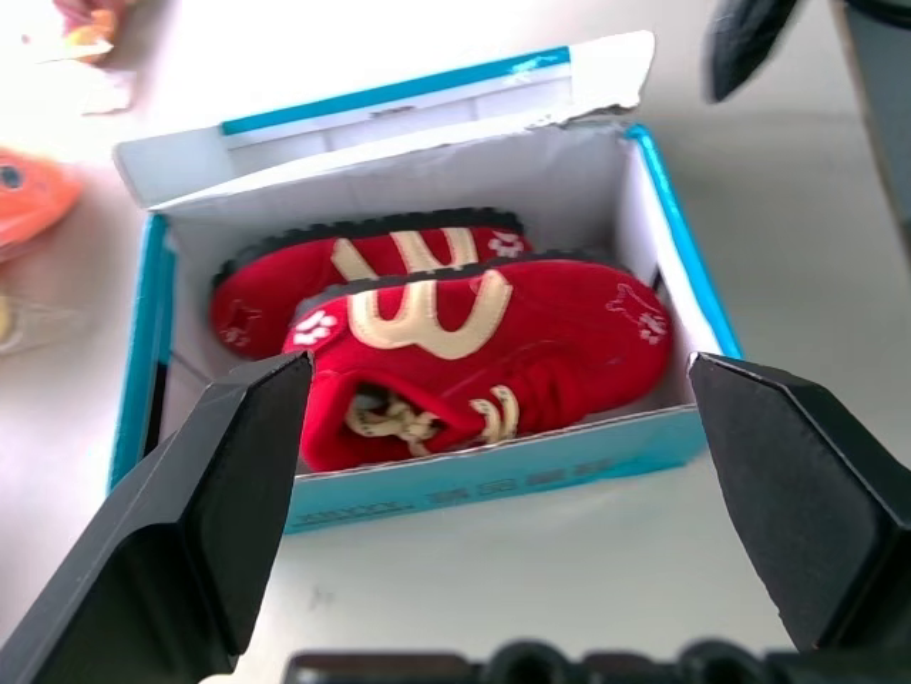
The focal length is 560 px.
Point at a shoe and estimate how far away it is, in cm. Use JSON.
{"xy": [261, 285], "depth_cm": 22.7}
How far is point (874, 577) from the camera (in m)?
0.061
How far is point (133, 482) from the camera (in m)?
0.064
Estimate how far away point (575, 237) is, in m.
0.257
